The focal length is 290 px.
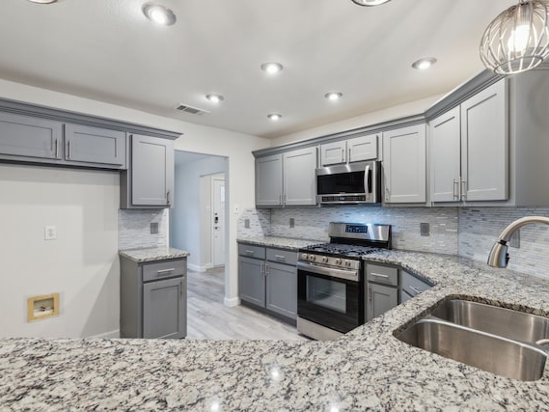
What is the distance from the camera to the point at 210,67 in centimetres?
223

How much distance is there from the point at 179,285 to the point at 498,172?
9.16 feet

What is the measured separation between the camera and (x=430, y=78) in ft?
7.83

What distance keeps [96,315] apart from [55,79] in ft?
7.30

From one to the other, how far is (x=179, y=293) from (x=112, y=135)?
1.68 m

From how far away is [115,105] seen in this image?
9.92ft

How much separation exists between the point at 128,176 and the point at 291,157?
1924 millimetres

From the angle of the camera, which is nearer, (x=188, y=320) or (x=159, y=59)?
(x=159, y=59)

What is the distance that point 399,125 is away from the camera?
8.98ft

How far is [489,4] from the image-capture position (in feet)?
4.88

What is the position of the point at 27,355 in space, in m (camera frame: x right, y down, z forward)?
(-0.68, 0.42, 0.81)

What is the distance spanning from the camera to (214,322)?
346 cm

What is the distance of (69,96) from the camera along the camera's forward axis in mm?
2756

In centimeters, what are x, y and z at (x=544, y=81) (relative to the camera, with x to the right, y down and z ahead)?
(152, -70, 156)

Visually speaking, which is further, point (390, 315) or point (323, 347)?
point (390, 315)

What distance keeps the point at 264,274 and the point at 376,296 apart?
1515 mm

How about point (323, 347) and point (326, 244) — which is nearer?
point (323, 347)

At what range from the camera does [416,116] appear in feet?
8.51

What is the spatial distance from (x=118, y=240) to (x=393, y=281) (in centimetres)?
277

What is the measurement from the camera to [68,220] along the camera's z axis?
9.21ft

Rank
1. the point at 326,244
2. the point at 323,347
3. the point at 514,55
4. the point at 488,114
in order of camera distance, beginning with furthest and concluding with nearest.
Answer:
the point at 326,244 → the point at 488,114 → the point at 514,55 → the point at 323,347

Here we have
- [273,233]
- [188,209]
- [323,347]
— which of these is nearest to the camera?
[323,347]

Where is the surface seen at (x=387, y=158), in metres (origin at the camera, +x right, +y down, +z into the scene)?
(1.14, -0.47, 2.85)
